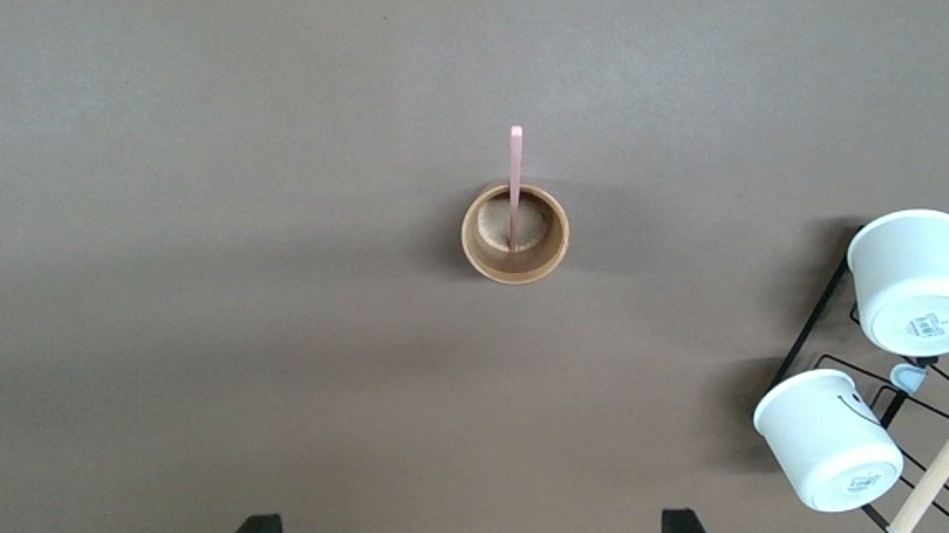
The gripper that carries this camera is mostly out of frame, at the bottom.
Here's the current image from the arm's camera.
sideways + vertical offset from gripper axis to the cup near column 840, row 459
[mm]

260 millimetres right, then 110 millimetres down

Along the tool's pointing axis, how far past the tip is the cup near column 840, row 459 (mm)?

about 312 millimetres

